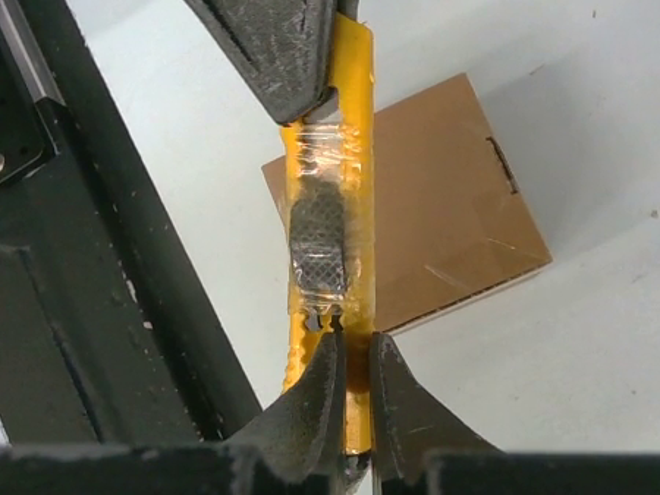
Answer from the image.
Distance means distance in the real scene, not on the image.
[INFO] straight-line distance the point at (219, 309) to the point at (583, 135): 0.236m.
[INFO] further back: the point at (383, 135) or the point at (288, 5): The point at (383, 135).
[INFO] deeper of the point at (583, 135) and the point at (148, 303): The point at (148, 303).
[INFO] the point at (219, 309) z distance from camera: 0.356m.
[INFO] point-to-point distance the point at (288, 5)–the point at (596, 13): 0.270m.
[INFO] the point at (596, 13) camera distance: 0.325m.
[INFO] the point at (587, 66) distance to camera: 0.321m.
